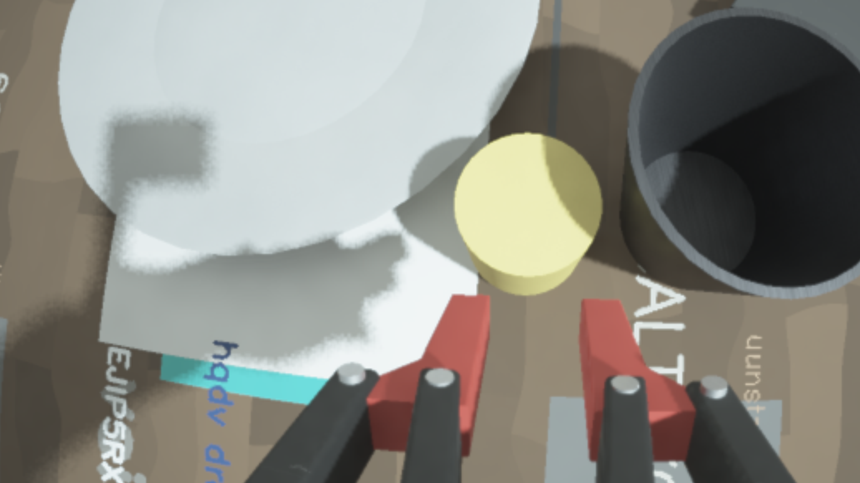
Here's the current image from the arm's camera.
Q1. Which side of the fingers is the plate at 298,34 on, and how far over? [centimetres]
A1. From here, 11.6 cm to the left.

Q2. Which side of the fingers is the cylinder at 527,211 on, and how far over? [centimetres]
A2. From here, 0.4 cm to the left.

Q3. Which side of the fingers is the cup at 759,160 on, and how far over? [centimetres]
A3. From here, 9.1 cm to the right.

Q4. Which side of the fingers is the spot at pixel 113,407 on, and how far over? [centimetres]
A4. From here, 19.5 cm to the left.

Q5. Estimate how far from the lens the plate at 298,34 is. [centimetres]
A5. Approximately 27.5 cm.

